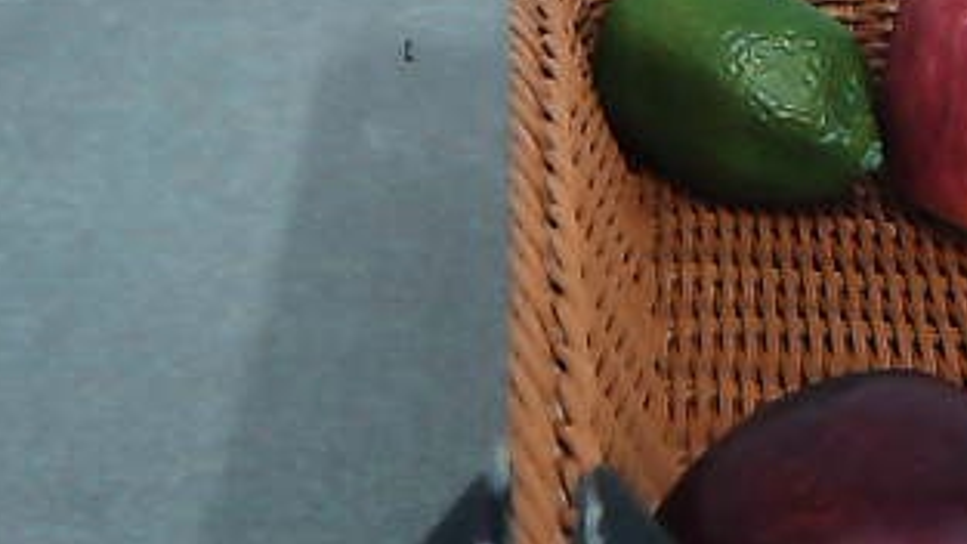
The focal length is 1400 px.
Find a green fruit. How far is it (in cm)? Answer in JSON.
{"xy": [736, 88], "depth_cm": 35.2}
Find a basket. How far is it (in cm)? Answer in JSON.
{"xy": [665, 310], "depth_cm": 33.8}
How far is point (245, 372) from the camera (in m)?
0.329
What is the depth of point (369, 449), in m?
0.310
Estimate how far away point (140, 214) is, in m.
0.382
